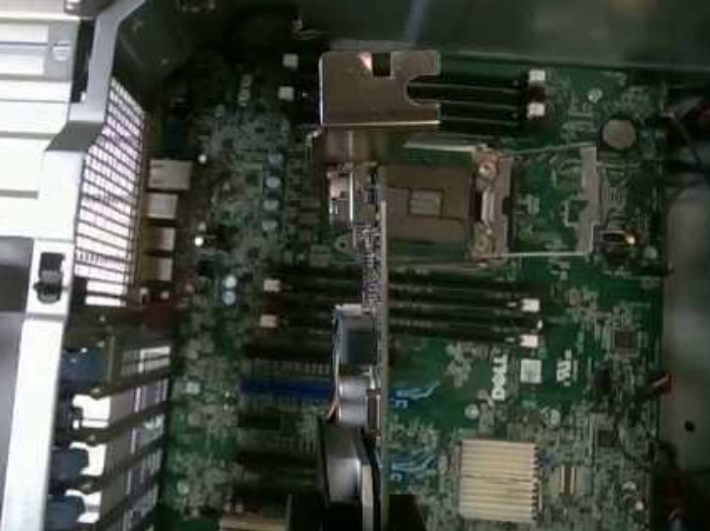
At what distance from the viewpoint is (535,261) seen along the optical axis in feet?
1.319

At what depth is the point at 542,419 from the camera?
0.393 m

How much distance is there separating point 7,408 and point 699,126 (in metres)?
0.458

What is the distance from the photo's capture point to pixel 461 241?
0.399 metres

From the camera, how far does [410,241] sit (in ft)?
1.306

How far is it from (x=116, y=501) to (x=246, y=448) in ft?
0.304

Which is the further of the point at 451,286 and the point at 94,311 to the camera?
the point at 451,286

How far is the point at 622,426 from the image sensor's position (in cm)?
39.5

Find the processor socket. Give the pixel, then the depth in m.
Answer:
(443,201), 0.401 m

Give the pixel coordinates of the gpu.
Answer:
(365, 321)

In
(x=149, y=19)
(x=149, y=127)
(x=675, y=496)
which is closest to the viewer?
(x=149, y=19)

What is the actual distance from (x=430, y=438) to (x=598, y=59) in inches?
9.78

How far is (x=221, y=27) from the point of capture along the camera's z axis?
375mm

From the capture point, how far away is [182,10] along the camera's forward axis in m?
0.327

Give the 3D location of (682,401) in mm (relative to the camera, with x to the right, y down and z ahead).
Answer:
(191, 80, 400)

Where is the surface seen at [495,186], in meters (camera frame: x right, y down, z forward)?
(0.082, -0.047, 0.397)

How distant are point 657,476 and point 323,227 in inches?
9.51

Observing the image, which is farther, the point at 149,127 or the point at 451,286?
the point at 451,286

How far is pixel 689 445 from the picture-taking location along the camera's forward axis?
0.398 meters
